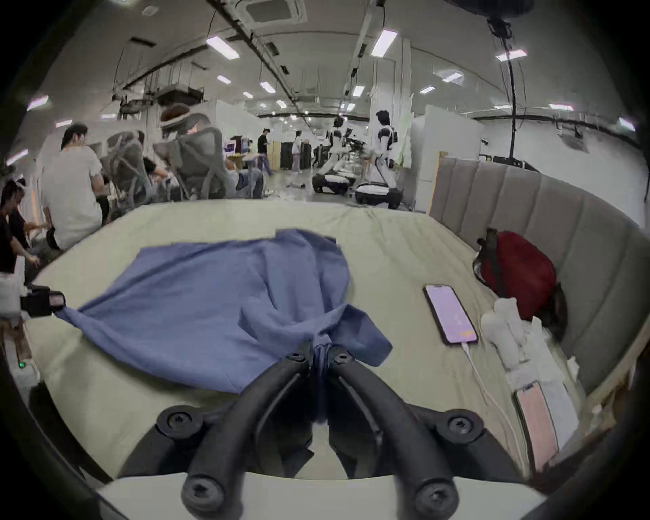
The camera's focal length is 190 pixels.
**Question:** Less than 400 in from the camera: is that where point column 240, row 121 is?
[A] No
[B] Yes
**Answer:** B

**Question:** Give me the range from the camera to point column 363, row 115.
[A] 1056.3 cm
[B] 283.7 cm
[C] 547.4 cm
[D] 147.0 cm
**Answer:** C

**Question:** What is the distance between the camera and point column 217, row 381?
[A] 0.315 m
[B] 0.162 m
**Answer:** B

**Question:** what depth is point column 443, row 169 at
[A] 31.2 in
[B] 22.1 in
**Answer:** A

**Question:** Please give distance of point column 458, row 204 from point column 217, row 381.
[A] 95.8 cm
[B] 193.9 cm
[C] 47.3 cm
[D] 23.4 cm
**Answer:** A

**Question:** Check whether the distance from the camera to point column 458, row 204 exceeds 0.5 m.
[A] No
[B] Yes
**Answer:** B

